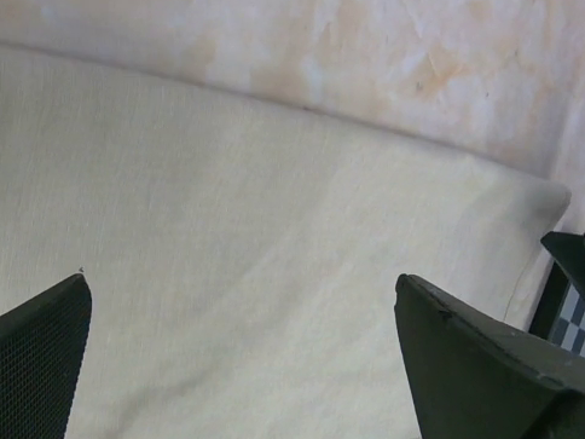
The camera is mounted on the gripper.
* **closer: the spot at (x=103, y=128) or the spot at (x=537, y=161):** the spot at (x=103, y=128)
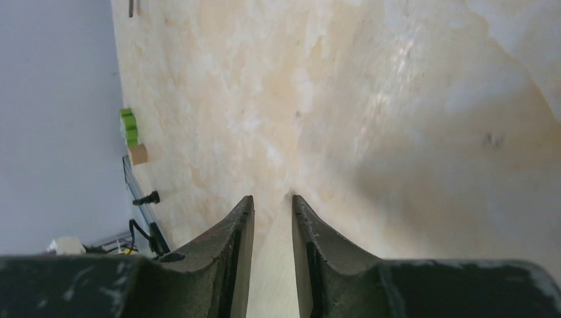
* **closer: the spot at (x=388, y=37) or the spot at (x=234, y=34):** the spot at (x=388, y=37)
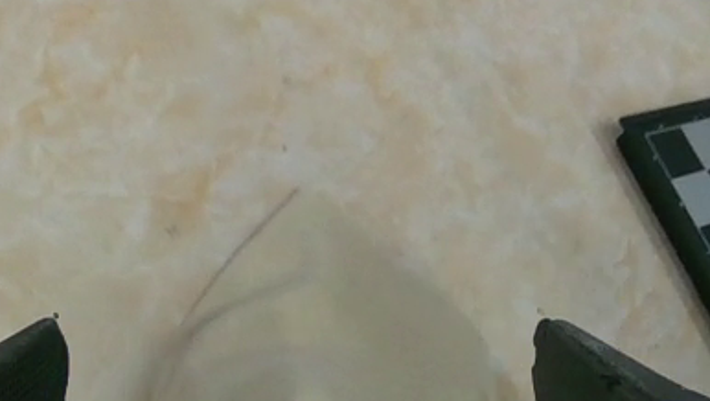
* **closer: the spot at (x=34, y=70) or the spot at (x=552, y=68):** the spot at (x=34, y=70)
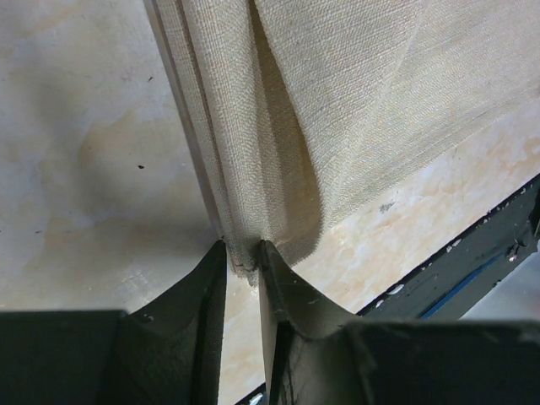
* **closer: the spot at (x=443, y=389) or the spot at (x=94, y=178):** the spot at (x=443, y=389)
